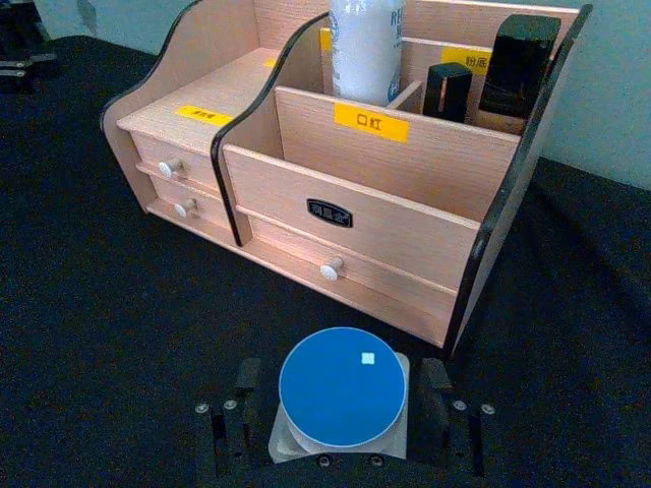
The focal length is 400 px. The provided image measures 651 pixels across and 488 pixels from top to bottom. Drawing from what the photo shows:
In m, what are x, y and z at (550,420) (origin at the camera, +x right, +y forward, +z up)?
(0.117, 0.204, -0.091)

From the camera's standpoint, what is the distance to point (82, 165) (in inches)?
16.63

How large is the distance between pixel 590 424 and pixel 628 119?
0.819 ft

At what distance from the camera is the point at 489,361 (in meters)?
0.229

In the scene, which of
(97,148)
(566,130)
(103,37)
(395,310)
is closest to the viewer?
(395,310)

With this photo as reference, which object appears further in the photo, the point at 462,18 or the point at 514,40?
the point at 462,18

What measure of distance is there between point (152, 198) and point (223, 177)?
124 mm

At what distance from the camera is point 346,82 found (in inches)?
9.97

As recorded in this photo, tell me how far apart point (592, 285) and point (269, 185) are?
0.218 m

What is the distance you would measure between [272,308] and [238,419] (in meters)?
0.141

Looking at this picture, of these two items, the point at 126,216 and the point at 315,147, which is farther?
the point at 126,216

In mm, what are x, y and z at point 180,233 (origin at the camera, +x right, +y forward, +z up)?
(-118, 332, 9)

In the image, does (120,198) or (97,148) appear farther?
(97,148)

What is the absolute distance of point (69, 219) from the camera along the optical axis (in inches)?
14.03

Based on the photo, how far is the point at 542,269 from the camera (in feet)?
0.892

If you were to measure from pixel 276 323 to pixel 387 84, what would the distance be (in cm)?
16.8

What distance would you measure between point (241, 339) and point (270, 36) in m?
0.291

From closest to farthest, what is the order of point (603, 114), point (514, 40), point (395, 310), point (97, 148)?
point (514, 40) → point (395, 310) → point (603, 114) → point (97, 148)

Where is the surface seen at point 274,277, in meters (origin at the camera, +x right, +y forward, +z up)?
(-0.035, 0.290, -0.024)

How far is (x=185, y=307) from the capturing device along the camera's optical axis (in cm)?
27.5

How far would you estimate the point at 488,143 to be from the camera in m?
0.211

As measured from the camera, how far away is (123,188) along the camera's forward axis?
38.6 centimetres

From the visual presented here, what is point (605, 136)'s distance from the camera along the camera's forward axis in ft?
1.096
